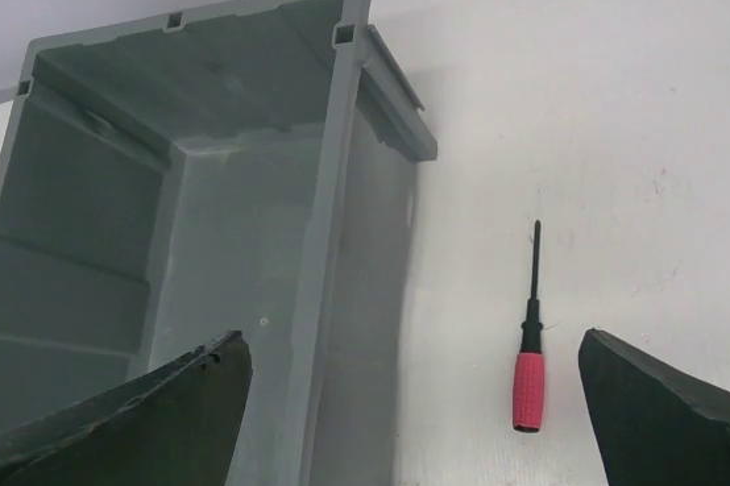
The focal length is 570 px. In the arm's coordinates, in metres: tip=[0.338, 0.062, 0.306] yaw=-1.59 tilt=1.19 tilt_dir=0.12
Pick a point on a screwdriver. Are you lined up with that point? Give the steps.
Screwdriver: at (529, 372)
Going straight down, the gripper lands at: (543, 404)
Gap right in the image ≈ -0.008 m
Gap up in the image ≈ 0.023 m
Image right, in the arm's axes = (cos(yaw), sin(yaw)) = (cos(-1.59), sin(-1.59)) = (-0.019, -1.000)
Image up, in the arm's axes = (-sin(yaw), cos(yaw)) = (1.000, -0.019)
Move = gap right × image right + gap up × image up = -0.008 × (-0.019, -1.000) + 0.023 × (1.000, -0.019) = (0.023, 0.008) m
Target = tip + move = (0.338, 0.062) + (0.023, 0.008) = (0.361, 0.070) m
Length of the move = √(0.023² + 0.008²) = 0.024 m
Lined up (within 0.02 m)? 0.024 ≥ 0.02, so no
